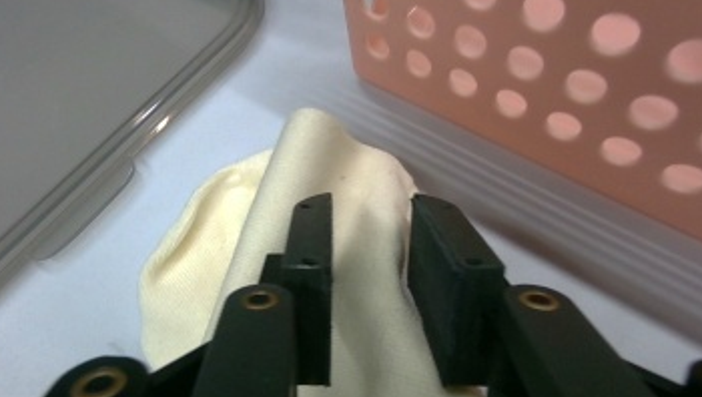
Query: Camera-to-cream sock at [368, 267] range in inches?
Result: 3.9
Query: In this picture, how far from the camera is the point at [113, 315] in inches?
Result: 5.0
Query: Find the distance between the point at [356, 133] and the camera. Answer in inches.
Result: 6.0
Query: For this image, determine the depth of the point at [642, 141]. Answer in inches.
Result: 4.2
